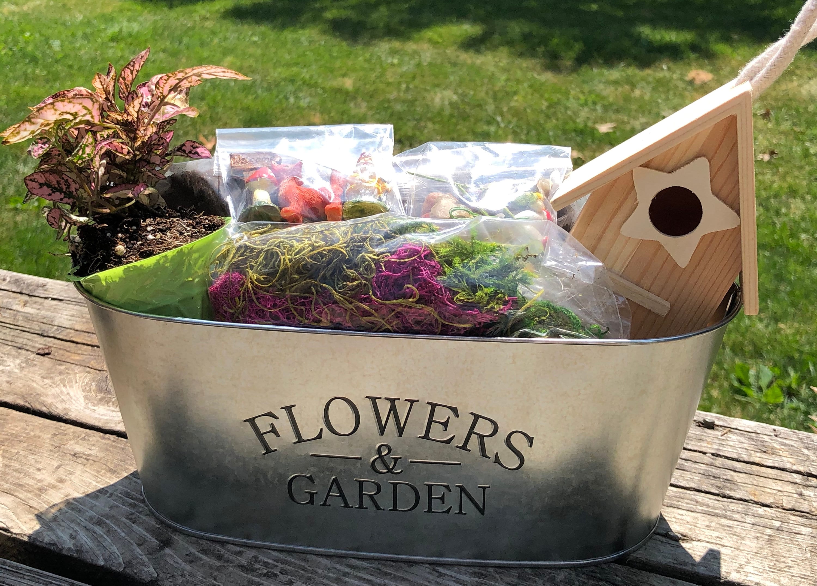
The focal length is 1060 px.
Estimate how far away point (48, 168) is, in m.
0.54
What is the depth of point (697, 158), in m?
0.54
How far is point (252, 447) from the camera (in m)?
0.56
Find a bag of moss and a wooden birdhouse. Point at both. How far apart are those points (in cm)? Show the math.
Bag of moss: at (418, 279), depth ≈ 52.7 cm
Wooden birdhouse: at (674, 213), depth ≈ 59.5 cm
Offset in the image plane ≈ 15.0 cm
Depth offset = 59.5 - 52.7 = 6.8 cm
Distance = sqrt(offset in the image plane^2 + depth offset^2) = sqrt(15.0^2 + 6.8^2) = 16.5 cm
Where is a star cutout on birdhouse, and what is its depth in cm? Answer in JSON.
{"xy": [677, 209], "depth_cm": 59.5}
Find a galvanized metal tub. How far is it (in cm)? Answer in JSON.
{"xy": [424, 462], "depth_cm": 55.1}
